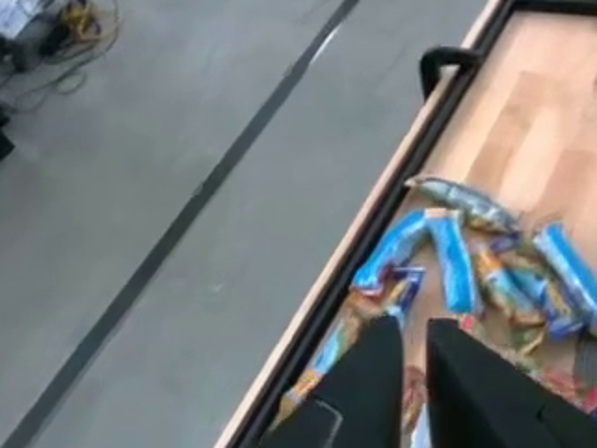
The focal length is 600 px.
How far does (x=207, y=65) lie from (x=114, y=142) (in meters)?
0.486

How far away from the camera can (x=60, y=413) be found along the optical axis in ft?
5.699

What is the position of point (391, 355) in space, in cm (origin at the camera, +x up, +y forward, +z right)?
(-1.9, 8.7, 1.4)

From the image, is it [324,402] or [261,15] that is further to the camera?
[261,15]

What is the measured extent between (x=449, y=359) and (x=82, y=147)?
8.428 ft

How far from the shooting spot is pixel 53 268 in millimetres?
2118

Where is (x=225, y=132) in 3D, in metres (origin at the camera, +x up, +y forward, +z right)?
(0.329, 2.232, -0.257)

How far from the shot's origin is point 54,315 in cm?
198.5

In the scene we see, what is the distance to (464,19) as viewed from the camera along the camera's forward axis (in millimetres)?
2159

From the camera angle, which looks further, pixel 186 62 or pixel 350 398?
pixel 186 62

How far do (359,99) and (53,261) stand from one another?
119.2 cm

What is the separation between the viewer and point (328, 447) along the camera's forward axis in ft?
0.202

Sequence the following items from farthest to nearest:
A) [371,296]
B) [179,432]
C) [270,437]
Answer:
[179,432]
[371,296]
[270,437]

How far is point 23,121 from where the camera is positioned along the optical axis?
107.95 inches

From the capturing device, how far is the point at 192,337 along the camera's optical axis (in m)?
1.734

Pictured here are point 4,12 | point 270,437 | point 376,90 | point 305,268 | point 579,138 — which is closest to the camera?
point 270,437

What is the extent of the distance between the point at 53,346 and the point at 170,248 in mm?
456

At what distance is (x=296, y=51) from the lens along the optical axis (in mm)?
2387

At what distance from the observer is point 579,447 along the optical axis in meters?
0.059

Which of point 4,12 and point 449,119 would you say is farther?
point 4,12

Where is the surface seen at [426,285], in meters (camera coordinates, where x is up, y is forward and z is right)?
(-0.061, 0.592, 0.129)

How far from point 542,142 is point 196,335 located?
128.1cm

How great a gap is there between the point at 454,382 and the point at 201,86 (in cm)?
248.4
